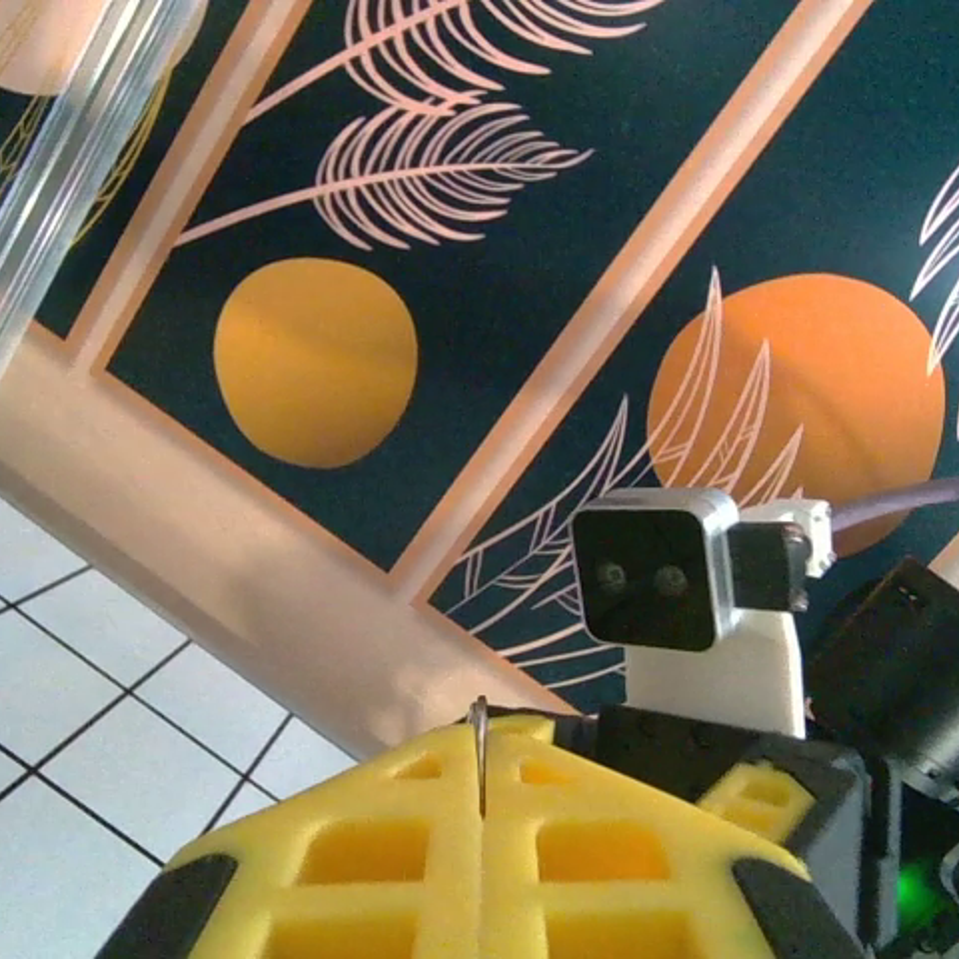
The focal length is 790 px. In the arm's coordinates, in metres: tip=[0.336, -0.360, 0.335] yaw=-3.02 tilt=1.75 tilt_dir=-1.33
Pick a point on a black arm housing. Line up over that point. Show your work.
Black arm housing: at (932, 670)
Spot straight below the gripper: below the picture
Gap right in the picture ~ 0.150 m
Gap up in the picture ~ 0.140 m
Picture right, in the arm's axes = (cos(yaw), sin(yaw)) = (cos(-3.02), sin(-3.02)) = (-0.993, -0.121)
Picture up, in the arm's axes = (-sin(yaw), cos(yaw)) = (0.121, -0.993)
Move = gap right * picture right + gap up * picture up = 0.150 * (-0.993, -0.121) + 0.140 * (0.121, -0.993) = (-0.132, -0.157) m
New position = tip + move = (0.336, -0.360) + (-0.132, -0.157) = (0.204, -0.517) m
Distance to move = sqrt((-0.132)**2 + (-0.157)**2) = 0.205 m
Lined up before moving (within 0.02 m)? 0.205 >= 0.02, so no
